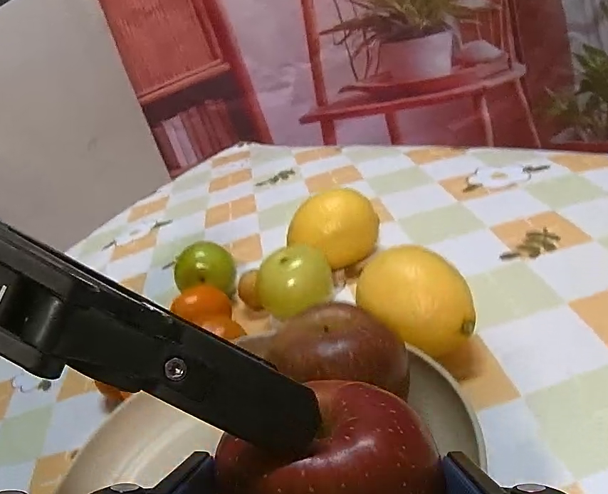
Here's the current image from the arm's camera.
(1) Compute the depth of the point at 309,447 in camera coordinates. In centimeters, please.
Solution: 12.0 cm.
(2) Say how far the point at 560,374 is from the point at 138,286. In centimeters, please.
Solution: 35.5 cm.
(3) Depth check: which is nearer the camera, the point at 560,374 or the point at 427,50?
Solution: The point at 560,374.
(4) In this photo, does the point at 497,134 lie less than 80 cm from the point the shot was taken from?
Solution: Nope.
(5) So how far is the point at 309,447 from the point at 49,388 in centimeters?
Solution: 31.0 cm.
